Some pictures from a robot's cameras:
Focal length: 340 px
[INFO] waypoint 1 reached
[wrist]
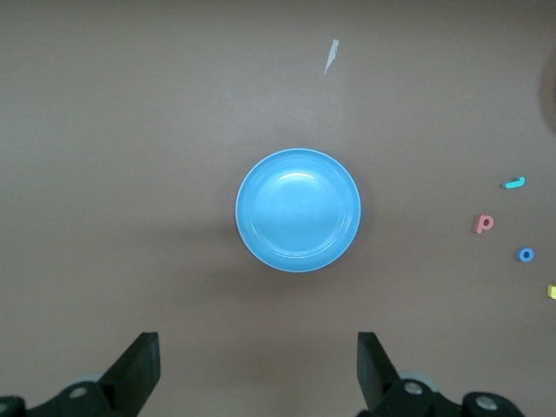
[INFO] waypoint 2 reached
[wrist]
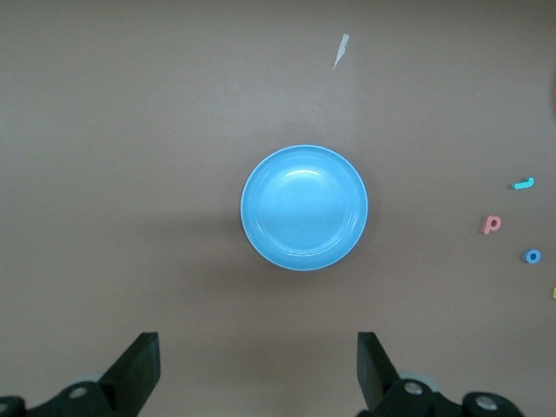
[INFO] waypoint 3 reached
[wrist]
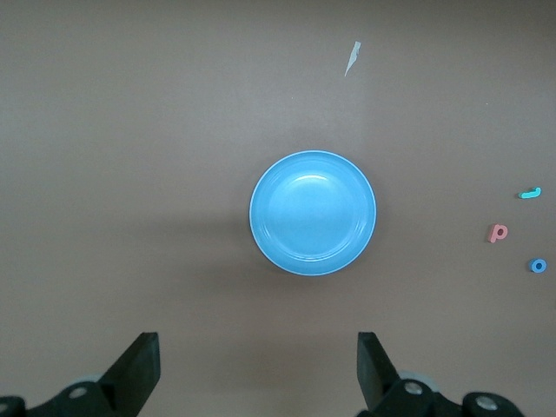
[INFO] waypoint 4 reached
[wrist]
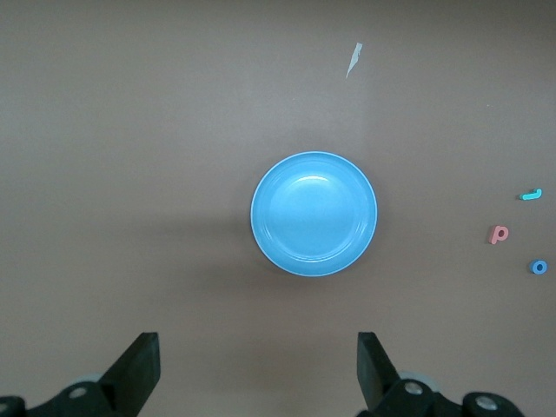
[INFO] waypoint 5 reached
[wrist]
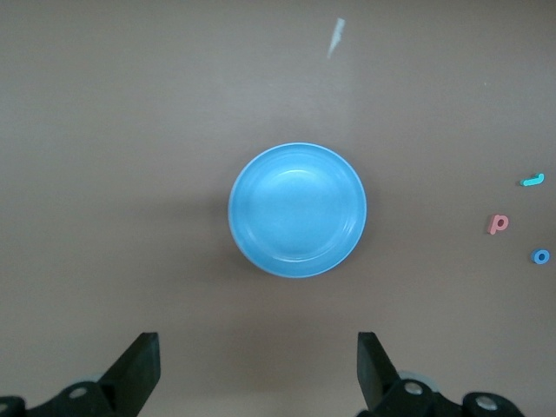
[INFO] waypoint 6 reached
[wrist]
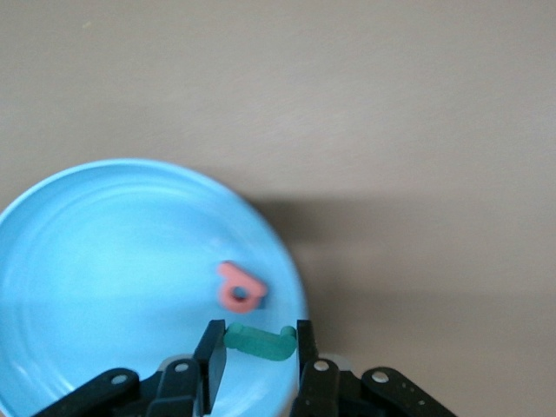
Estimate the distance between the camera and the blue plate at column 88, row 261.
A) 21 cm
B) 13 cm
A

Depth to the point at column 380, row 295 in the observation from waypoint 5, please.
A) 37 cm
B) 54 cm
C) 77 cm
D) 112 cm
B

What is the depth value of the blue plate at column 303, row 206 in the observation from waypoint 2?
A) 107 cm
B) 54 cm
B

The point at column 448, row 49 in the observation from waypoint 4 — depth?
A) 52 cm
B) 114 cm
A

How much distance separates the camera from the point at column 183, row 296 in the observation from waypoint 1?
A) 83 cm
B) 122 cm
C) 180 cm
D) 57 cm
D

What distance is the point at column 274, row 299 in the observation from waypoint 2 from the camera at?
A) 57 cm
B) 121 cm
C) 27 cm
A

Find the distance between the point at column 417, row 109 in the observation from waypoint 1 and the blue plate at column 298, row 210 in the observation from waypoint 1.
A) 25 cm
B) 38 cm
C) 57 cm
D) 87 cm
A

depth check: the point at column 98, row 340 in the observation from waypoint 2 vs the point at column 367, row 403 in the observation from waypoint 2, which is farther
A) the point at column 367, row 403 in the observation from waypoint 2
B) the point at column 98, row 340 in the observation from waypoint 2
B

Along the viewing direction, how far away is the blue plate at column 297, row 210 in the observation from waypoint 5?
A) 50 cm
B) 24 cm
A

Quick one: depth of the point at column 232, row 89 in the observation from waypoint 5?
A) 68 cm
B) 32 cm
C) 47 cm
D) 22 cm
C

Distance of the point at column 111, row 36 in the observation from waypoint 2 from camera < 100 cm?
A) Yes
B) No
A

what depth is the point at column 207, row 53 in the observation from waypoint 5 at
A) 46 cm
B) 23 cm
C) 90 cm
A

